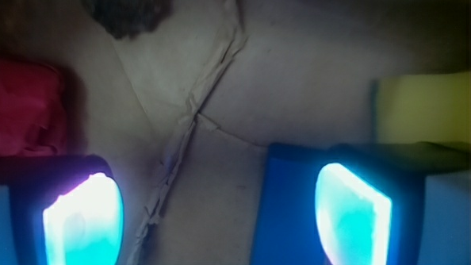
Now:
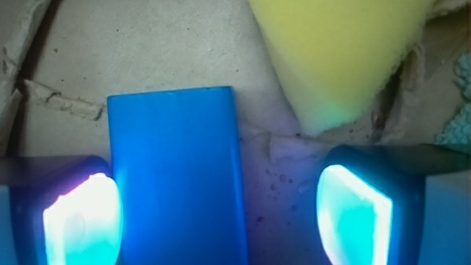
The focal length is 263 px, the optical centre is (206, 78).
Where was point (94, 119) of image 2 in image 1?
[243, 150]
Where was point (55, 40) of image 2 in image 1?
[224, 88]
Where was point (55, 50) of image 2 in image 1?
[221, 96]
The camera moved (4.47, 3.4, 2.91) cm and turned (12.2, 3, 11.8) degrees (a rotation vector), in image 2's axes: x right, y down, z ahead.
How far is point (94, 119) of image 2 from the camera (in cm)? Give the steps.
In image 1: (243, 150)
Lens distortion: small
Without the rotation = (243, 150) rotated by (-12.2, -3, -11.8) degrees = (253, 205)
Shift in x = 253 - 94 = 159 px
Pixels from centre = 253 - 206 = 47 px
Depth = (focal length × move right - pixels from centre × move ahead) / shift = (263 × 4.47 - 47 × 2.91) / 159 = (1175.61 - 136.77) / 159 = 1038.84 / 159 = 6.5 cm
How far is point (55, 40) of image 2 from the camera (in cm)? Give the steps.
In image 1: (224, 88)
Lens distortion: small
Without the rotation = (224, 88) rotated by (-12.2, -3, -11.8) degrees = (218, 142)
Shift in x = 218 - 55 = 163 px
Pixels from centre = 218 - 206 = 12 px
Depth = (focal length × move right - pixels from centre × move ahead) / shift = (263 × 4.47 - 12 × 2.91) / 163 = (1175.61 - 34.92) / 163 = 1140.69 / 163 = 7.0 cm
